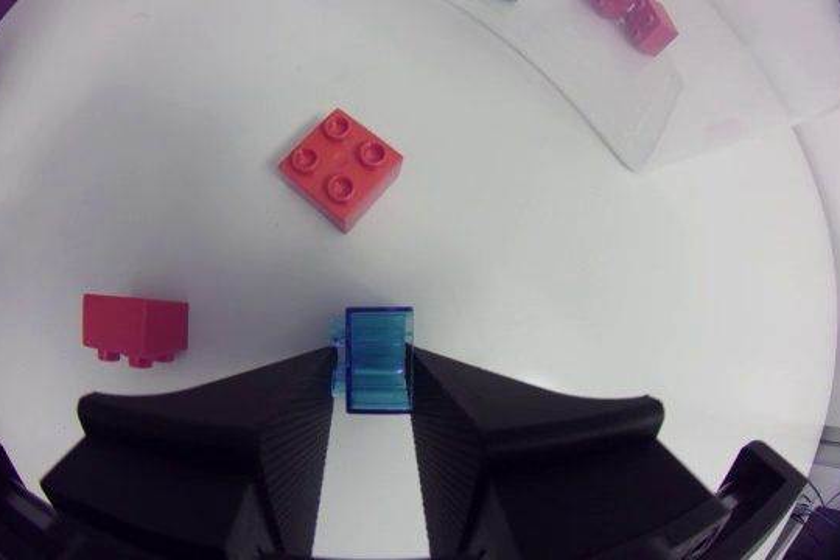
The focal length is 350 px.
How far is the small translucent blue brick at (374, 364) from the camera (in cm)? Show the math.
True span: about 3.2 cm
Endpoints: (374, 308), (374, 413)
Apparent span = 413 - 308 = 105 px
Distance = focal length * true span / apparent span = 350 * 3.2 / 105 = 10.7 cm
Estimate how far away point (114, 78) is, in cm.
13.9
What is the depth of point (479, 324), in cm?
13.1
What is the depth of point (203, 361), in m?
0.124
